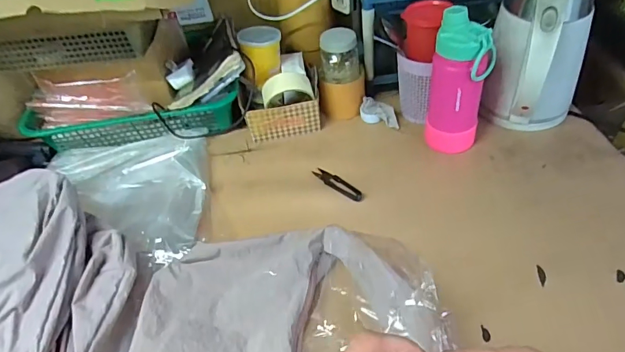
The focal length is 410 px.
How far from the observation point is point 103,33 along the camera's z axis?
0.594 meters

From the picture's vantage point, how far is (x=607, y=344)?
0.418 meters

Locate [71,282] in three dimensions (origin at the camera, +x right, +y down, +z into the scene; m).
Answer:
(-0.271, 0.121, 0.481)

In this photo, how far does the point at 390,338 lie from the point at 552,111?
0.556 meters

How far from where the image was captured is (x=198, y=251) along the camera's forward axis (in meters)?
0.522

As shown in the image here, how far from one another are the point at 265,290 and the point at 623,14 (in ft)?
2.766

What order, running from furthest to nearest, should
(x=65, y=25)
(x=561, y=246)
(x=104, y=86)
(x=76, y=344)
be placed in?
(x=104, y=86) > (x=65, y=25) > (x=561, y=246) > (x=76, y=344)

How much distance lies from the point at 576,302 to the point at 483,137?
0.958ft

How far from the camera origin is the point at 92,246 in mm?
537

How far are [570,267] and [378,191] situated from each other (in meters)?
0.259

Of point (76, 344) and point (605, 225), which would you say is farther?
point (605, 225)

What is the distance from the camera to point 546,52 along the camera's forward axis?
1.708 ft

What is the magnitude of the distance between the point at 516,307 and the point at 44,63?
0.720 metres

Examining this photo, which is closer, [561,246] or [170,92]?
[561,246]

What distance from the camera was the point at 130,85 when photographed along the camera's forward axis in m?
0.681

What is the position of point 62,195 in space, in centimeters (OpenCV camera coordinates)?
(-32.0, 2.5, 55.2)

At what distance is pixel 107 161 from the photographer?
70.7 centimetres

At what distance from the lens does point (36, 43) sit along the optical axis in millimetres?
605

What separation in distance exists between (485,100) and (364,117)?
0.665ft

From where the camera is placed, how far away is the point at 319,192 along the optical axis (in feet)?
2.011

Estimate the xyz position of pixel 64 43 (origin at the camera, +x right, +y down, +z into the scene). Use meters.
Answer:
(-0.349, -0.187, 0.610)

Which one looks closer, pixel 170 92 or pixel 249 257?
pixel 249 257

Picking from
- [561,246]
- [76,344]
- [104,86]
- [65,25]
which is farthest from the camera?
[104,86]
